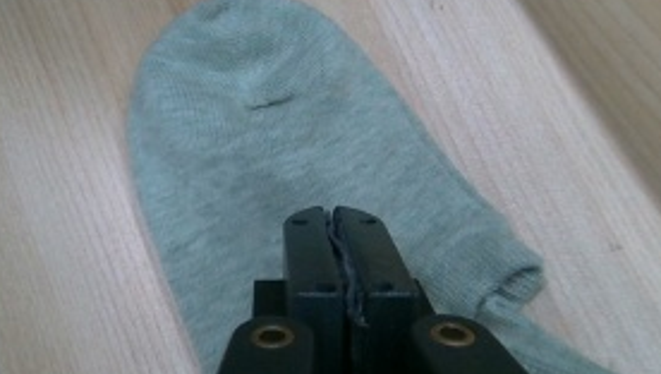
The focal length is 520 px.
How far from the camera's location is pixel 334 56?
152 millimetres

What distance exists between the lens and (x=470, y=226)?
13.9cm

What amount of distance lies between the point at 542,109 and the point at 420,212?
45 millimetres

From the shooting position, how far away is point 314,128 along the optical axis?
0.146 metres

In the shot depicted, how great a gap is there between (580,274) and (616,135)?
3.9 centimetres

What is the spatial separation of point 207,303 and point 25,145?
0.237ft

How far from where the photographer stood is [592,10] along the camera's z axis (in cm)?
15.6

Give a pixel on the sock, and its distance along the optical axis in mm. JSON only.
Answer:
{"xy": [305, 166], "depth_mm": 143}

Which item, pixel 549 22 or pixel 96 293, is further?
pixel 549 22

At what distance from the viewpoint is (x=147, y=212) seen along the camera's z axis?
0.140m

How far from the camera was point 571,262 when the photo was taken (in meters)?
0.138

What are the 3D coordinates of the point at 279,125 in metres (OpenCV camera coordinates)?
(-0.015, -0.017, 0.146)

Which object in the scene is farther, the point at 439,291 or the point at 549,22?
the point at 549,22

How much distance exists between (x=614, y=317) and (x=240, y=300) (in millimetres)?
94

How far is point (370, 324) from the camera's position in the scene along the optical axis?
6.4 cm

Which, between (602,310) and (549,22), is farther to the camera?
(549,22)

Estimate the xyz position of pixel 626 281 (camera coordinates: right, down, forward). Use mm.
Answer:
(74, 24, 137)

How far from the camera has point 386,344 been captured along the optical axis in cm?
6.4
